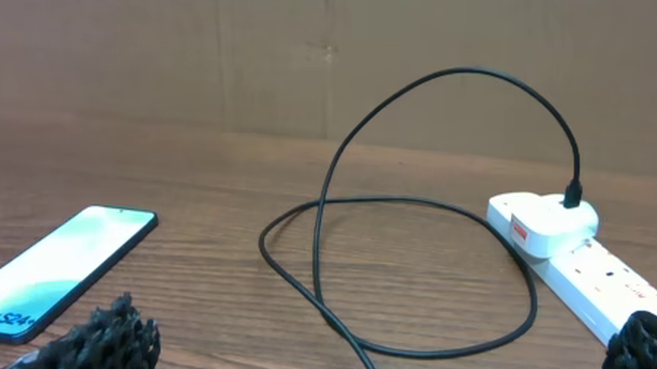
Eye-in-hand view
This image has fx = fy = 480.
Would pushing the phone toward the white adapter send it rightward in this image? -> Yes.
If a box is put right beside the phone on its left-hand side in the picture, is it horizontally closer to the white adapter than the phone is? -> No.
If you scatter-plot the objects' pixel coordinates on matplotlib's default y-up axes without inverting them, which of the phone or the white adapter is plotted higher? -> The phone.
